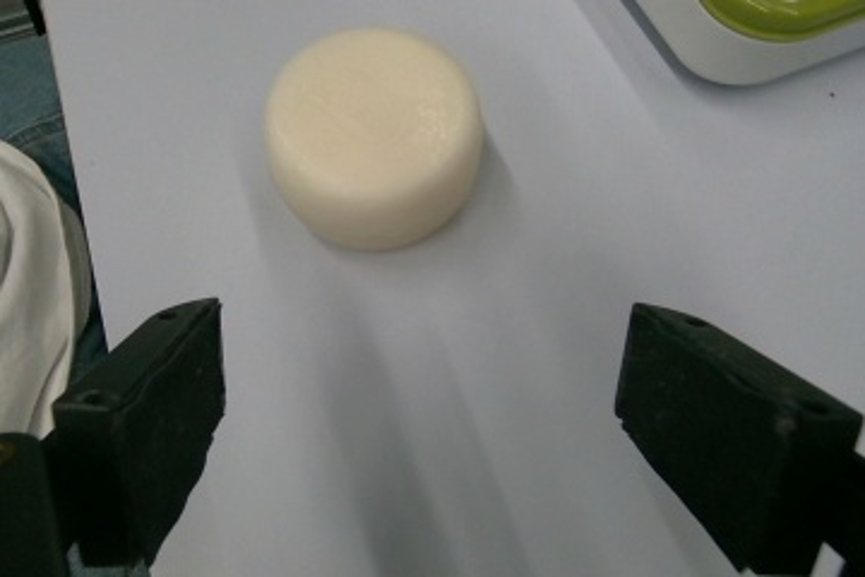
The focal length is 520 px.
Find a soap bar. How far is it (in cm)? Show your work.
Location: (376, 135)
Opposite edges: (265, 140), (484, 140)
Apparent size = 484 − 265 = 219 px
Actual size ≈ 6.2 cm
Depth = focal length × actual size ÷ apparent size = 520 × 6.2 ÷ 219 = 14.7 cm
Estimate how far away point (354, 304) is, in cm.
16.3
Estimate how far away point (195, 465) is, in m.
0.081
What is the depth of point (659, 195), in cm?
16.9
